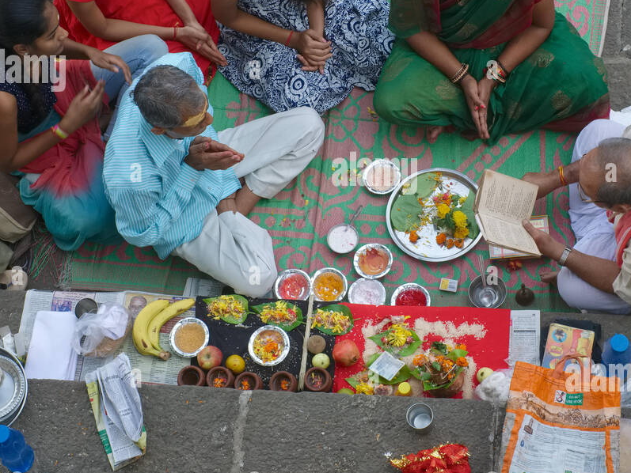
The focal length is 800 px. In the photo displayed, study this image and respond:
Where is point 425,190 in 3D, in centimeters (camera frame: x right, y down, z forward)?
(60, -25, 434)

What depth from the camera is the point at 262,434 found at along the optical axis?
3358 millimetres

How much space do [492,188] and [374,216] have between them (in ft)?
2.33

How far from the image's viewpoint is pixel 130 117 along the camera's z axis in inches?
151

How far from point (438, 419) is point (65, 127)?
237cm

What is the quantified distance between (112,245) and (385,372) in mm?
1705

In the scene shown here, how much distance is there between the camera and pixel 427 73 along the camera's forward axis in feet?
14.2

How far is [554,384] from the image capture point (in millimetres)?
3130

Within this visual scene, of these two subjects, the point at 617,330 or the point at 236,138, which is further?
the point at 236,138

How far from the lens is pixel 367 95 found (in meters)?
4.72

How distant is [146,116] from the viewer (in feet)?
12.0

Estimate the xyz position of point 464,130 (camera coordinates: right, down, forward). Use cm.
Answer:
(84, -60, 447)

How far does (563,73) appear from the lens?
417 centimetres

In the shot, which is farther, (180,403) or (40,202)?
(40,202)

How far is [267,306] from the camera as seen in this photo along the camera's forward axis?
3.94 meters

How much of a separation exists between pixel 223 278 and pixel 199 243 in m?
0.21

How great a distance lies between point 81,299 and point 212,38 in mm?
1774

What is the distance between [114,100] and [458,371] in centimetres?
243

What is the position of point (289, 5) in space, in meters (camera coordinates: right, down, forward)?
(-0.15, -1.29, 4.48)

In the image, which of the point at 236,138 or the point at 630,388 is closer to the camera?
the point at 630,388

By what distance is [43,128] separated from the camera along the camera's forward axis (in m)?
4.28
